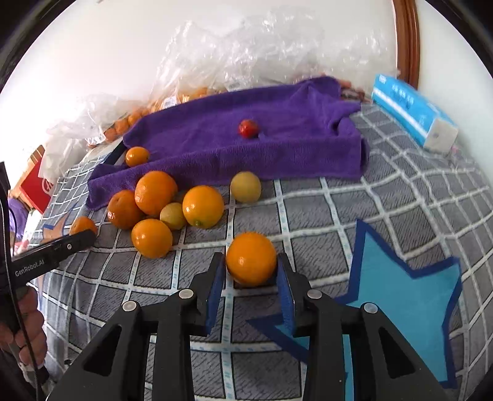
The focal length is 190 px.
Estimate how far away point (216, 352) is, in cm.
8.5
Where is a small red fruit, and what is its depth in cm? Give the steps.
Position in the image: (249, 128)
Edges: (238, 129), (259, 129)
Size in pixels = 259 - 238 = 21 px
Real size ≈ 2.5 cm
Depth = focal length * real size / size in pixels = 190 * 2.5 / 21 = 22.6 cm
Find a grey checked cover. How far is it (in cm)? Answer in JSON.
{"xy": [245, 364], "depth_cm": 7.9}
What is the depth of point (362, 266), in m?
0.108
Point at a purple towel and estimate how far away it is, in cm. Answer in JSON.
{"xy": [319, 121], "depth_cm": 21.9}
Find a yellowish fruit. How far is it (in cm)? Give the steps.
Position in the image: (245, 187)
Edges: (230, 187), (261, 187)
Size in pixels = 261 - 230 = 31 px
Real size ≈ 2.5 cm
Depth = focal length * real size / size in pixels = 190 * 2.5 / 31 = 15.3 cm
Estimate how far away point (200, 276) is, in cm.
8.9
